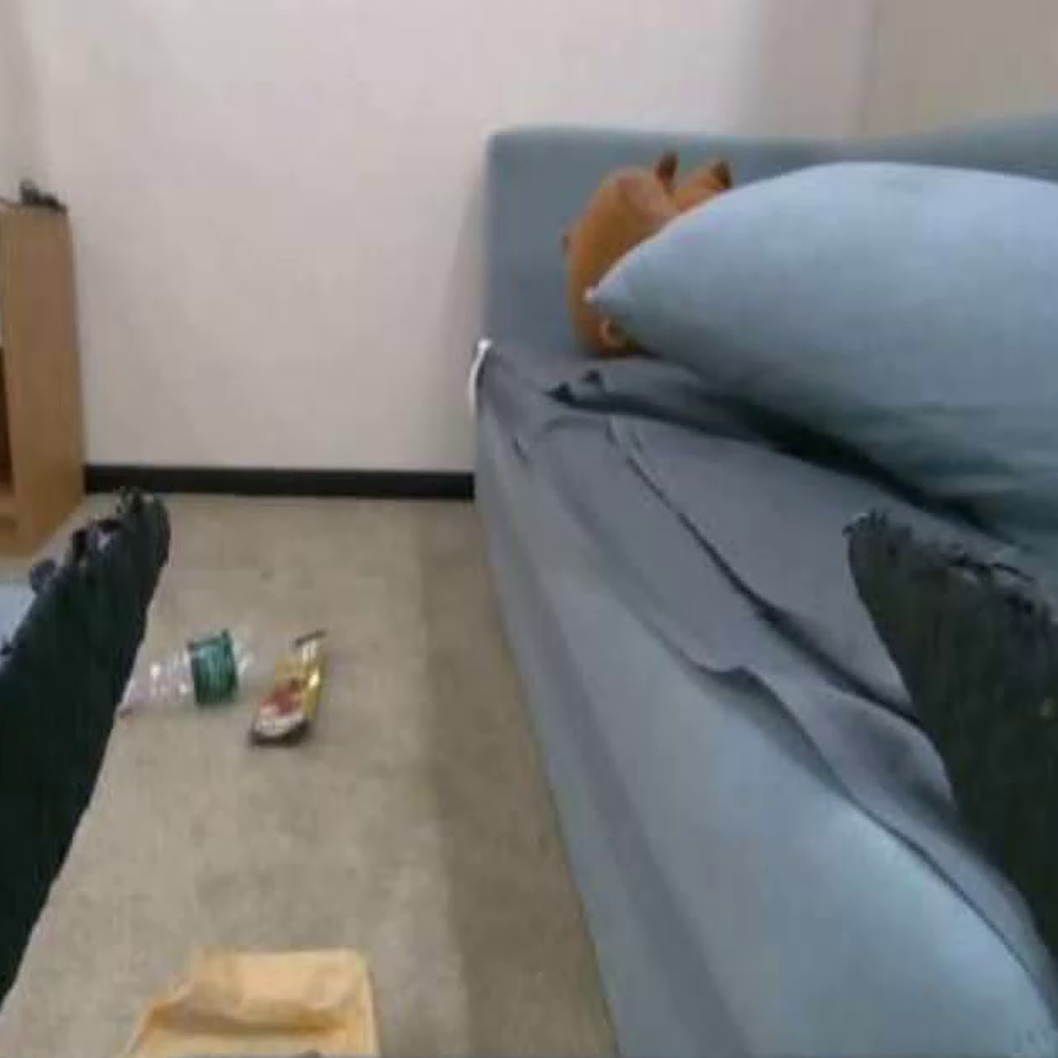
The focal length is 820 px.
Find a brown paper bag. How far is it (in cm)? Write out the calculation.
Position in the image: (243, 1004)
Edge pixels: (143, 1015), (372, 999)
Span in pixels = sqrt((372 - 143)^2 + (1015 - 999)^2) = 230 px
Physical span ≈ 16.3 cm
Distance = focal length * physical span / span in pixels = 820 * 16.3 / 230 = 58.1 cm
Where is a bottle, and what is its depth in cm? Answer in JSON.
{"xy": [203, 675], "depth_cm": 103.1}
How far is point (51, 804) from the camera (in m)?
0.085
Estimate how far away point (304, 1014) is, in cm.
58.6
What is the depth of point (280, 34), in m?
1.586
